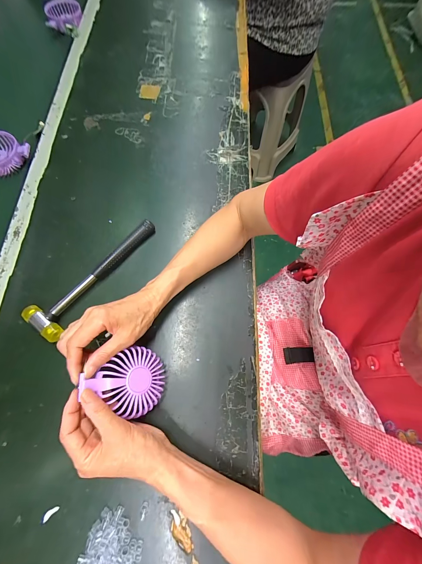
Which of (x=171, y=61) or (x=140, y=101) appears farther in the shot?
(x=171, y=61)

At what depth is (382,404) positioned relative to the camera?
8.13 inches

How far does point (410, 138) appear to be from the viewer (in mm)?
155

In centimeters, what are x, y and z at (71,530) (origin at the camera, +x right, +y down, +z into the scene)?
(-16.9, 30.3, 26.9)

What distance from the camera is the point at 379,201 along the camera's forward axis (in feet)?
0.58

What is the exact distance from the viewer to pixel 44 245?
403 mm

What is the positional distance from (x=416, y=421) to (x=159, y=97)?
0.71 m

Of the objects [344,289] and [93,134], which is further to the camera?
[93,134]

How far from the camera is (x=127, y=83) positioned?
24.67 inches

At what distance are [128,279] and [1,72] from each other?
31.02 inches

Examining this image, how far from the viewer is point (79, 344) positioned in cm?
26.1

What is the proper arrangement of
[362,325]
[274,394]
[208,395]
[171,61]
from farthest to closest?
[171,61] → [274,394] → [208,395] → [362,325]

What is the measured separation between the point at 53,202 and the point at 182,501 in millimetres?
495

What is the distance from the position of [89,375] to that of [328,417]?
0.30 m

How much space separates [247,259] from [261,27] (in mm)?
951

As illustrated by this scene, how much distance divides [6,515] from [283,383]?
16.38 inches

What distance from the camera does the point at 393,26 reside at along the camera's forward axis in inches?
69.14

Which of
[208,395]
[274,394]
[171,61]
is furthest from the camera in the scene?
[171,61]

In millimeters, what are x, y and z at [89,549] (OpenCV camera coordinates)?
(-142, 315, 259)

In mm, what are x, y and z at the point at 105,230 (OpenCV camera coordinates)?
(-189, -89, 423)

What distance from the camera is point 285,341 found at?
404 millimetres

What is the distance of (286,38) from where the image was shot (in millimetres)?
837

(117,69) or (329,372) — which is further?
(117,69)
